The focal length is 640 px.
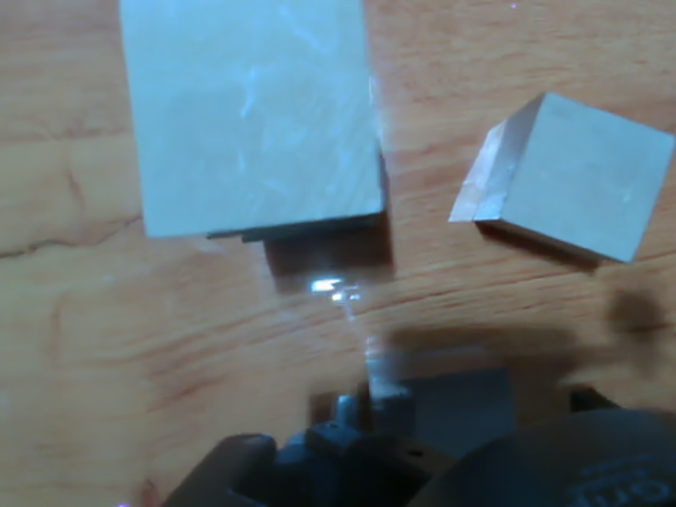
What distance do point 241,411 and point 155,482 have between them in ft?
0.191

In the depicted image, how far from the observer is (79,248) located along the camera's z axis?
334 millimetres

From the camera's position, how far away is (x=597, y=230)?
0.878ft

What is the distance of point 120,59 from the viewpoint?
331mm

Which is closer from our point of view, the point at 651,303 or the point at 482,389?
the point at 482,389

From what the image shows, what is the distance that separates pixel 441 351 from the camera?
331mm

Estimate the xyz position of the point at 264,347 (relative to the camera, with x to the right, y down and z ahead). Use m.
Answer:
(-0.039, 0.049, 0.334)

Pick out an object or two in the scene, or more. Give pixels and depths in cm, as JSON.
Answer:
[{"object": "tall block", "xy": [248, 114], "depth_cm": 15.3}, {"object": "angled block", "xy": [572, 178], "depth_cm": 26.7}]

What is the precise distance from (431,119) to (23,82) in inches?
8.26

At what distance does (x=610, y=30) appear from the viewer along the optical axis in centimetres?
32.4

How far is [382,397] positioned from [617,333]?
0.464ft

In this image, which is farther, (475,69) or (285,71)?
(475,69)

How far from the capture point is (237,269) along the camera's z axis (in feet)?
1.093

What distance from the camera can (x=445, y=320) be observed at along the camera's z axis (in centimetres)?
33.2

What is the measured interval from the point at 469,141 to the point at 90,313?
0.708ft

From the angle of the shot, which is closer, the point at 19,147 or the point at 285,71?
the point at 285,71

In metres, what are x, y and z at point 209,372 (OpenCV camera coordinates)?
(-0.067, 0.062, 0.335)

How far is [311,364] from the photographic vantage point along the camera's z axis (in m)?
0.334
